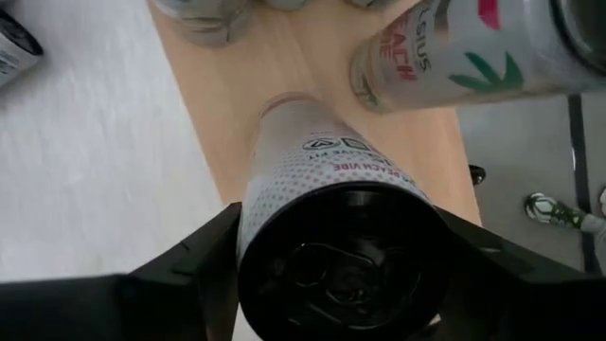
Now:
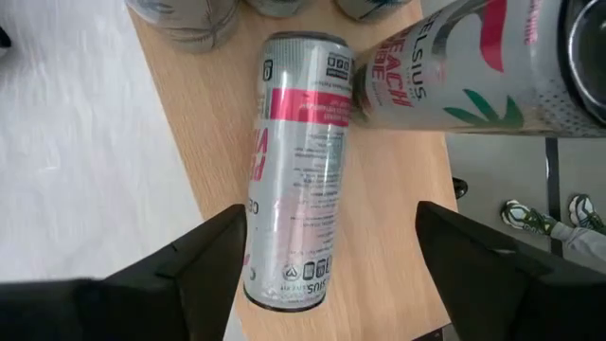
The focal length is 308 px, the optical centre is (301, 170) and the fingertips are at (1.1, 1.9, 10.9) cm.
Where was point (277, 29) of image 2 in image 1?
[288, 23]
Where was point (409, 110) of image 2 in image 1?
[415, 83]
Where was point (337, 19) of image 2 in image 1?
[346, 9]
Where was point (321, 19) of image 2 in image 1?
[330, 10]
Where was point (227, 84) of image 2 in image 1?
[243, 78]
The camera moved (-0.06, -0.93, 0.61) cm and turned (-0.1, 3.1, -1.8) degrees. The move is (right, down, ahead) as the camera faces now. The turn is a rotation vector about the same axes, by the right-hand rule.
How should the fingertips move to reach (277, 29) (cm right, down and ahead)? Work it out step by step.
Match in image 1: (288, 23)
Lens distortion: small
With the camera's turn undone = (288, 23) rotated by (0.1, -3.1, 1.8) degrees = (276, 21)
Parallax in y = 21 - 29 = -8 px, too small to triangulate
Depth by eye ≈ 20.4 cm
Right of the camera = (x - centre x) × depth / focal length = (277 - 301) × 20.4 / 308 = -1.6 cm
Down from the camera = (y - centre y) × depth / focal length = (29 - 170) × 20.4 / 308 = -9.3 cm
From the fingertips = (right, down, depth) - fingertips = (-1.6, -9.3, 20.4) - (1.1, 1.9, 10.9) = (-2.7, -11.2, 9.5) cm
Would the fingertips close on that exact spot? no
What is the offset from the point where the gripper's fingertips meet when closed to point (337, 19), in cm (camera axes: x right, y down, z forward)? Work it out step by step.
Match in image 1: (346, 9)
Lens distortion: small
With the camera's turn undone = (346, 9) rotated by (0.1, -3.1, 1.8) degrees = (334, 11)
Parallax in y = 11 - 19 = -8 px, too small to triangulate
Depth by eye ≈ 21.2 cm
Right of the camera = (x - centre x) × depth / focal length = (337 - 301) × 21.2 / 308 = 2.5 cm
Down from the camera = (y - centre y) × depth / focal length = (19 - 170) × 21.2 / 308 = -10.4 cm
From the fingertips = (right, down, depth) - fingertips = (2.5, -10.4, 21.2) - (1.1, 1.9, 10.9) = (1.4, -12.3, 10.3) cm
Would the fingertips close on that exact spot? no
